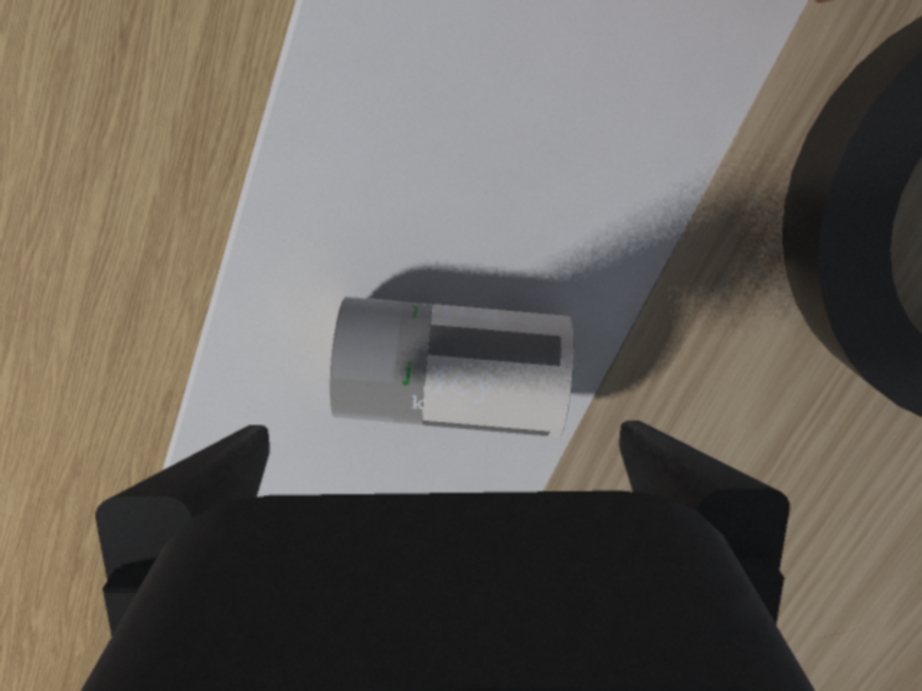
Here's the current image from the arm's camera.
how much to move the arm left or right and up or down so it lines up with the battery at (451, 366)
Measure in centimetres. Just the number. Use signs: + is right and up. [0.2, 0.6]
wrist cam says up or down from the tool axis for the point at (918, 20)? up
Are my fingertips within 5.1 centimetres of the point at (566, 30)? No.
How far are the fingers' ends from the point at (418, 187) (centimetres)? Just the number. 7.5
